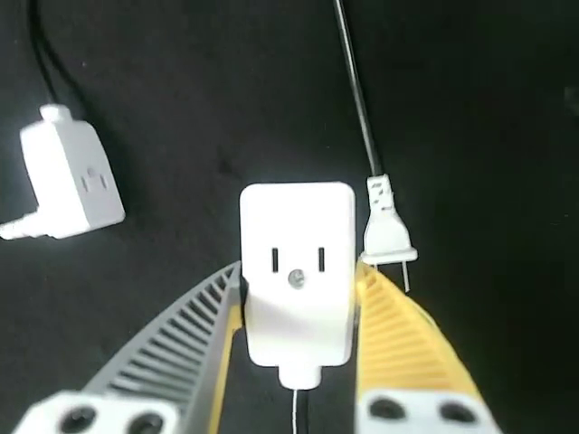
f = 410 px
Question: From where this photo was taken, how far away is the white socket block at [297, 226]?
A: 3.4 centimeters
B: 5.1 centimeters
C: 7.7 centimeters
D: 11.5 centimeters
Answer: D

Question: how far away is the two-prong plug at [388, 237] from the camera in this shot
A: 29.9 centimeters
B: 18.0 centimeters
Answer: B

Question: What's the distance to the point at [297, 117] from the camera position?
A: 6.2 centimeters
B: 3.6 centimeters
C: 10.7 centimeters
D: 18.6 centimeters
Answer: D

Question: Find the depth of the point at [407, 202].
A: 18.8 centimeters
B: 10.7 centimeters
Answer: A

